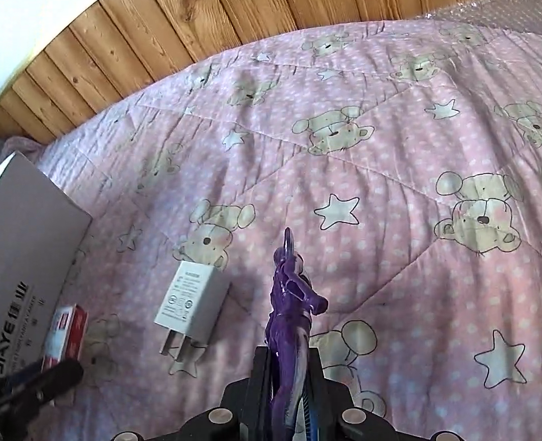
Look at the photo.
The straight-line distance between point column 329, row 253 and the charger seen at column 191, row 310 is 8cm.
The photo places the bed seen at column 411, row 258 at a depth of 15cm.
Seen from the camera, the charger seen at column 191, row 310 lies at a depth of 16cm.
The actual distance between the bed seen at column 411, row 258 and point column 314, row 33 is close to 36cm.
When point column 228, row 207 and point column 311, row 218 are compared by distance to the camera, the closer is point column 311, row 218.
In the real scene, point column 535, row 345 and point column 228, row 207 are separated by 21cm, point to point.
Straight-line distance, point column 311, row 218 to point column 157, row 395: 14cm.
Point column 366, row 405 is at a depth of 11cm.
